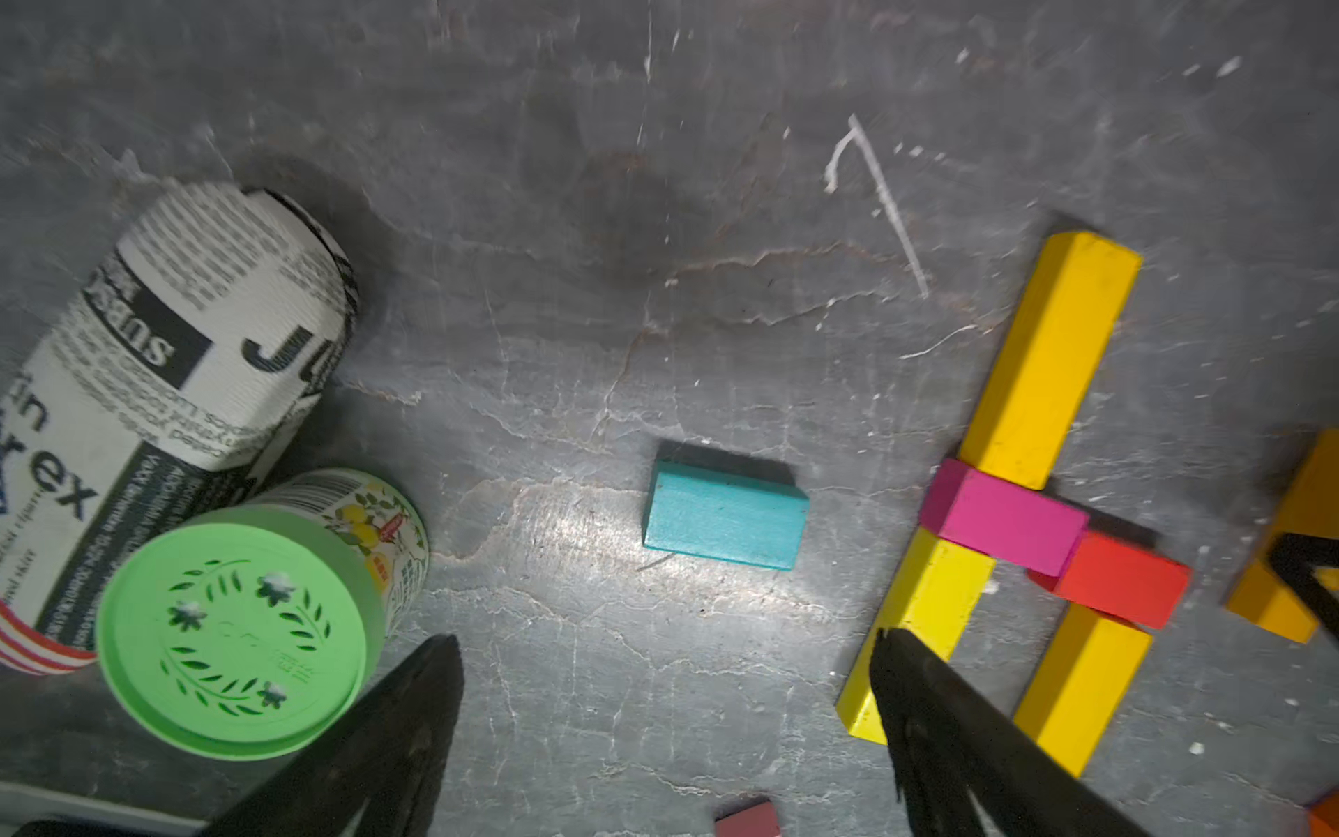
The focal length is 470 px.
Operator: I'd like the real length of the teal block, please. (Unit: centimeters) Write numbers in words.
Robot: Six centimetres
Operator: Can you estimate how wide the teal block actually is, in centimeters? Write numbers in words.
Robot: Three centimetres
Operator: Please tell me the depth of the teal block as seen from the camera. (Unit: centimeters) Write numbers in words.
Robot: Eighteen centimetres
Operator: Need depth of the green-lidded can from the camera. (Unit: centimeters) Write numbers in words.
Robot: Thirteen centimetres
